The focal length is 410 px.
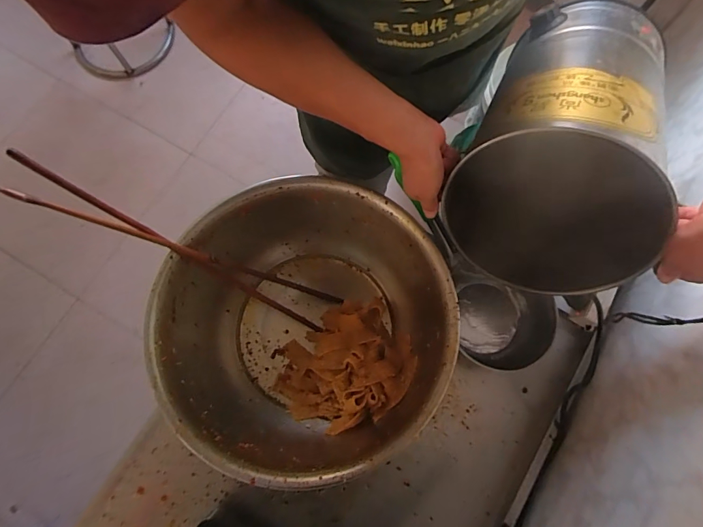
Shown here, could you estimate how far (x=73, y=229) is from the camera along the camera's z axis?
4.714 ft

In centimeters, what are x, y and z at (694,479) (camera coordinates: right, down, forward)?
(32.5, 20.5, 37.1)

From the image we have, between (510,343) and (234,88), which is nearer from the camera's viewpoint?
(510,343)

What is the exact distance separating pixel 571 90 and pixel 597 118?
5.3cm

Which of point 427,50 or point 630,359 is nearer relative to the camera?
point 427,50

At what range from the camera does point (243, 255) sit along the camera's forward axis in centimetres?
66.2

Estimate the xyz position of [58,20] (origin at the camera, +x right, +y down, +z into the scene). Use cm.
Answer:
(-18.8, -15.6, 26.9)

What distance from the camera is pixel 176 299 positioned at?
569 mm

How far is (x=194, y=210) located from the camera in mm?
1383

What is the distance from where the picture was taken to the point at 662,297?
1.843 feet

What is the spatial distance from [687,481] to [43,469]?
163.7 cm

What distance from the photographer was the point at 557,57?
58.1 cm

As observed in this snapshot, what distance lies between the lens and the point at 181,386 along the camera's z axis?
547 mm

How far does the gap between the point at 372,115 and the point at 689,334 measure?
45.8cm

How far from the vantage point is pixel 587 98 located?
0.43m

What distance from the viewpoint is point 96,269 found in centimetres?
147.7

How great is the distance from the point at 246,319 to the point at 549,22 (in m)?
0.66

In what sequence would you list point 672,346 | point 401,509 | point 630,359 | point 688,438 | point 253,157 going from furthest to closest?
point 253,157
point 401,509
point 630,359
point 672,346
point 688,438

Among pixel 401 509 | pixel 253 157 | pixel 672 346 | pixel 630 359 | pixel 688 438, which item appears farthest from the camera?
pixel 253 157

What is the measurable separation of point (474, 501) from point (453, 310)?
333mm

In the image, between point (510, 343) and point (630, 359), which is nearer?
point (630, 359)

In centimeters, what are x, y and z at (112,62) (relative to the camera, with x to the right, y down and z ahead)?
(-81.2, -68.6, 142.0)

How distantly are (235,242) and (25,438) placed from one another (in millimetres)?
1217
